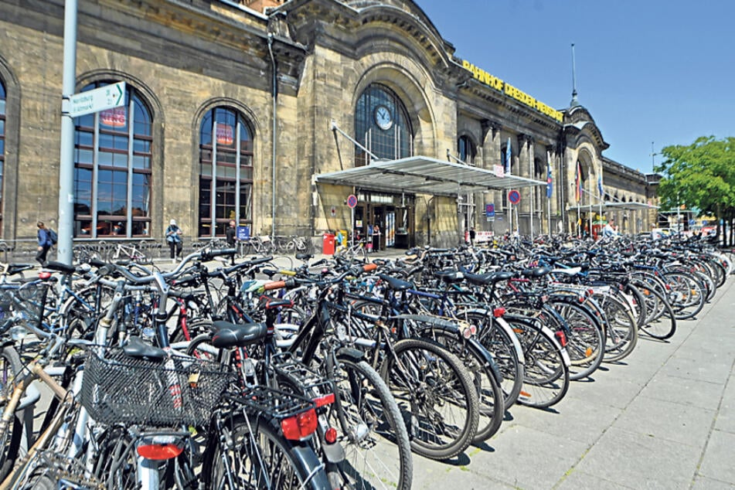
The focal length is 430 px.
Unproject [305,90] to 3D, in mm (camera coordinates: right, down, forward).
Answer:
(-2795, -6970, 19281)

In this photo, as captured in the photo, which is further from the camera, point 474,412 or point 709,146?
point 709,146

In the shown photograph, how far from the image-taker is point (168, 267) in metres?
13.1

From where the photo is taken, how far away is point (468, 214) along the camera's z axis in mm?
30172

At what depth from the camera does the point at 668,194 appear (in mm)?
26328

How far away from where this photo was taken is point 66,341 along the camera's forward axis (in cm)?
258

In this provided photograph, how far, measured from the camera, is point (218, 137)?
17.5m

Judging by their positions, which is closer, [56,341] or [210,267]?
[56,341]

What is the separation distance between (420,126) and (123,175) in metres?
15.9

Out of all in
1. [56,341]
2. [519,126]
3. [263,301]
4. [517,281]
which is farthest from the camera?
[519,126]

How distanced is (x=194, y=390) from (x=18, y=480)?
111 cm

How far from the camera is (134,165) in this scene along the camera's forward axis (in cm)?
1526

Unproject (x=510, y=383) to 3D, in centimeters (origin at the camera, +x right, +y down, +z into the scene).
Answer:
(137, 133, 410)

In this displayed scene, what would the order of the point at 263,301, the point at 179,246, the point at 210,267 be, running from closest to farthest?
the point at 263,301
the point at 210,267
the point at 179,246

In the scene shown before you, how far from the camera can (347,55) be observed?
787 inches

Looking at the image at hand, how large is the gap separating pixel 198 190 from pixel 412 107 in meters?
13.5

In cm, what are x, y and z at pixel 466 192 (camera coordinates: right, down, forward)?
(651, -343, 2806)

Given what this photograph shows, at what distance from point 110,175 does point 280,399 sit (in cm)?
1584

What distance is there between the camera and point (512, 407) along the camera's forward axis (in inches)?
151

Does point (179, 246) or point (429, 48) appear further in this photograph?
point (429, 48)

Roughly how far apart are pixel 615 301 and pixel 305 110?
16629 mm

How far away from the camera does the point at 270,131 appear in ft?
61.7

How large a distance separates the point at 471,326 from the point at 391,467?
118cm
